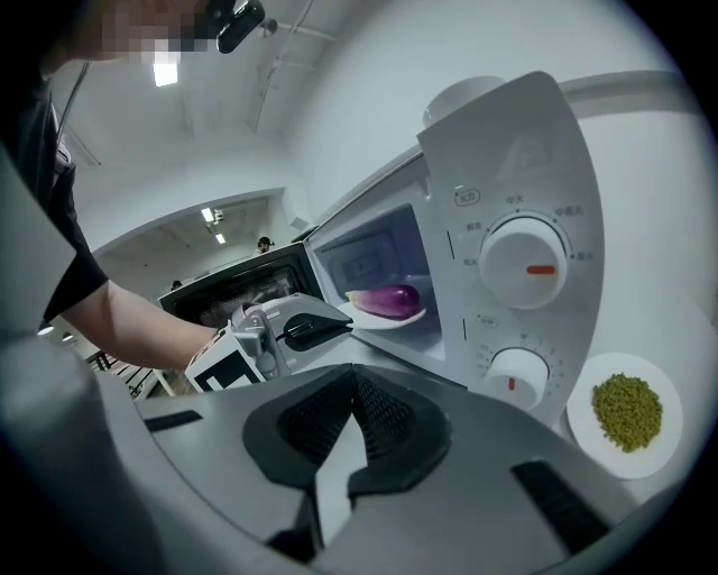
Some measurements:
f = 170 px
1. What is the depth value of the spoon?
can't see any spoon
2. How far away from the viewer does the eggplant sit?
0.229 metres
